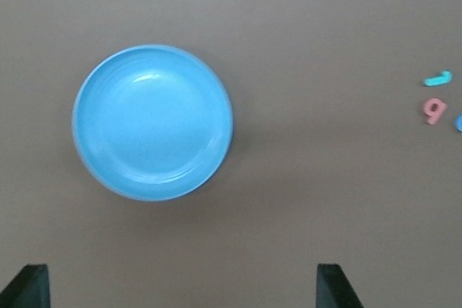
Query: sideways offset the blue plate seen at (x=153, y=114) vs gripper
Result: 2.6 in to the left
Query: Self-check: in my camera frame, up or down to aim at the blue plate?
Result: up
